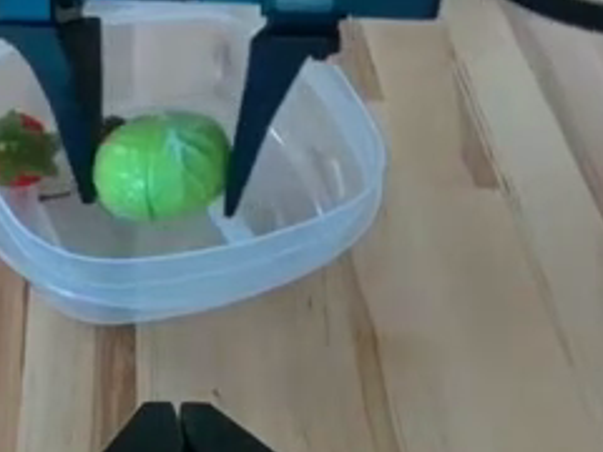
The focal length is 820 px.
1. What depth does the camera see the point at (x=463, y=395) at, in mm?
Depth: 337 mm.
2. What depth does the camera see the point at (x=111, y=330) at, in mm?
Depth: 321 mm.
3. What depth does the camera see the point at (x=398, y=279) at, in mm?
Depth: 373 mm.
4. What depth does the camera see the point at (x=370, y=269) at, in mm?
Depth: 373 mm.
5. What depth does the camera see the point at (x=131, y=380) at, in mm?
Depth: 307 mm.
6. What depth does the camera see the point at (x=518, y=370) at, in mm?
Depth: 352 mm.
